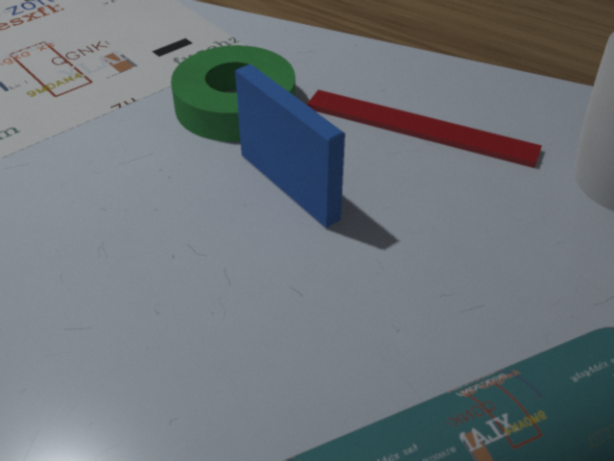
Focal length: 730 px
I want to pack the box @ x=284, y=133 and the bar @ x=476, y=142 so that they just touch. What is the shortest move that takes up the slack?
0.047 m.

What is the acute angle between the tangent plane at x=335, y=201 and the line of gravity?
0°.

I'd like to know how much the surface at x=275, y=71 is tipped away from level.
0°.

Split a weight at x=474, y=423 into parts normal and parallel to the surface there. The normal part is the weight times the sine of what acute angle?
82°.

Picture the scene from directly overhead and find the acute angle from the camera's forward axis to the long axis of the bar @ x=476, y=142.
66°.

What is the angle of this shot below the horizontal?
44°.

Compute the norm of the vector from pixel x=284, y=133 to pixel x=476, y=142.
0.114 m.

